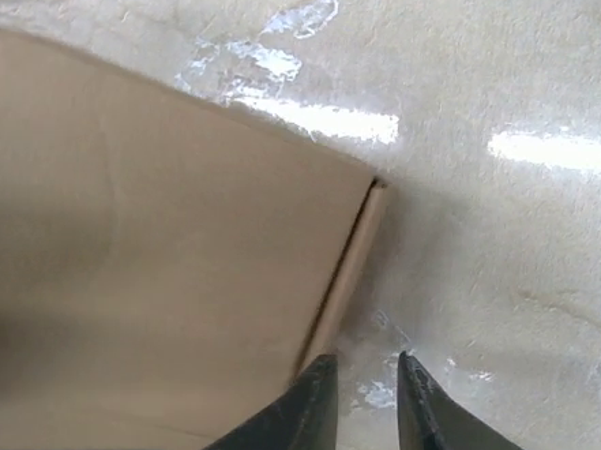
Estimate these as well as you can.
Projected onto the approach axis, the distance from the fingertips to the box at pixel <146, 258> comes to 0.024 m.
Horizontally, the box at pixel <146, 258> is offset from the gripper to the left.
